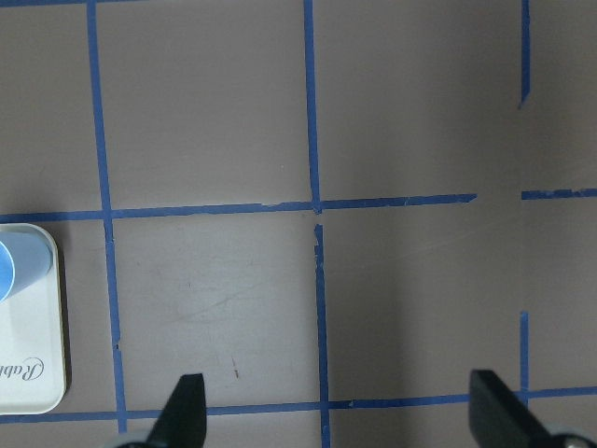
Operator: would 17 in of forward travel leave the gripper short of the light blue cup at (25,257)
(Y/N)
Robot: N
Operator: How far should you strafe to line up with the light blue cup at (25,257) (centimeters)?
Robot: That's 29 cm to the left.
